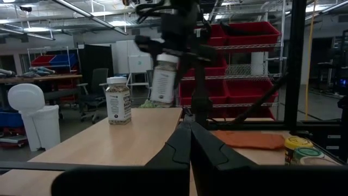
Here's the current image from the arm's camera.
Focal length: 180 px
What's the sideways correction so the jaws line up with the white-lidded spice jar at column 162, row 81? Give it in inches. Answer: left: 1.4
how far till the fingertips are even with the standing jar at column 118, row 100
Give it in inches. Number only. Answer: 10.7
What's the forward offset of the white-lidded spice jar at column 162, row 81 from the fingertips along the tool axis? Give it in inches. Number only. Answer: 10.1
What lateral offset do the fingertips have to make up to be aligned with the standing jar at column 118, row 100? Give it in inches. Answer: left: 5.5
